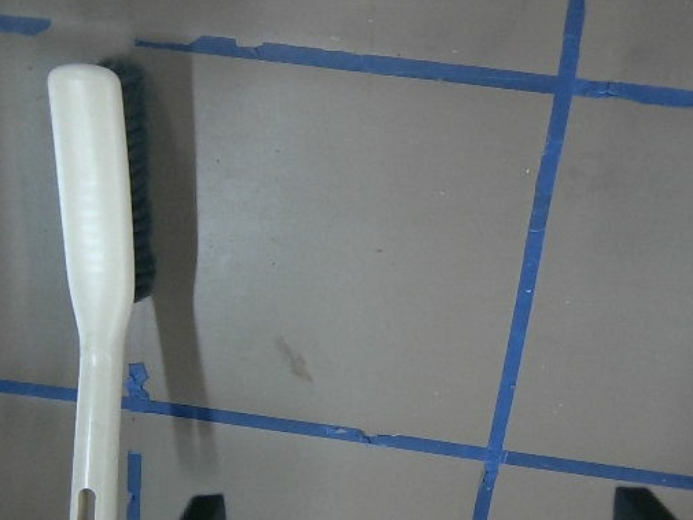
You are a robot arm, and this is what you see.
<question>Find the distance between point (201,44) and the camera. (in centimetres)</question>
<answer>36.8</answer>
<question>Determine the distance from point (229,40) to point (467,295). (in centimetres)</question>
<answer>20.5</answer>
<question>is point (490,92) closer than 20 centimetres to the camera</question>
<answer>No</answer>
